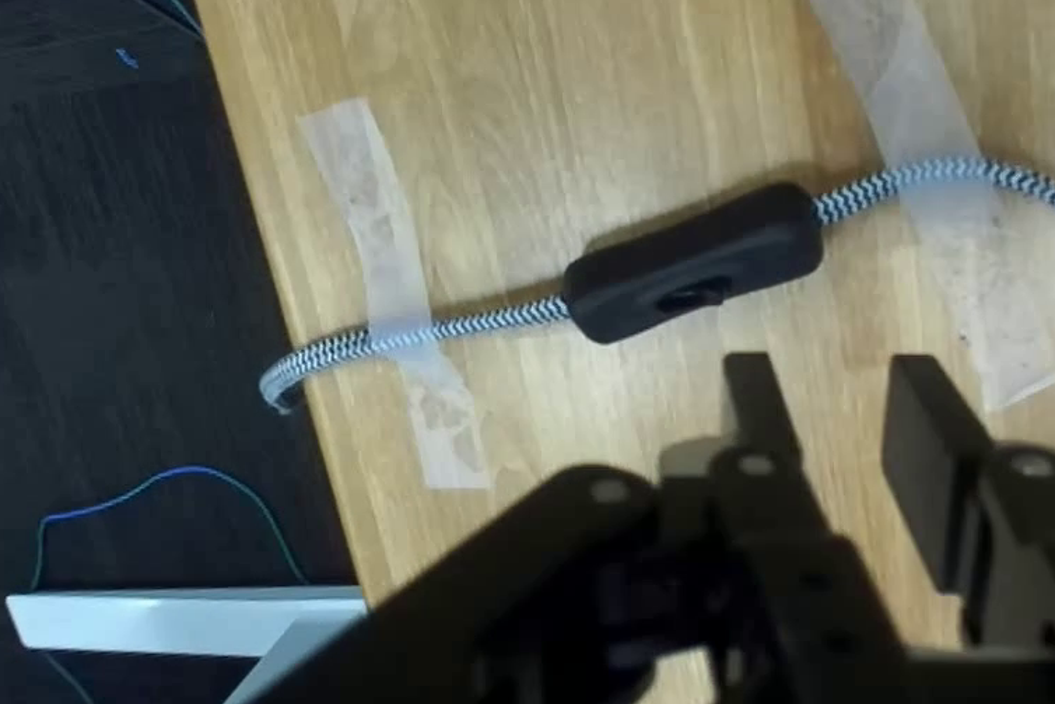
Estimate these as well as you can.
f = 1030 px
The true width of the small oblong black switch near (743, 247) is 2.0 cm.
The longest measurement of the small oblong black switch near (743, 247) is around 5.8 cm.
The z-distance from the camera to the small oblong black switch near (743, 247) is 21.7 cm.
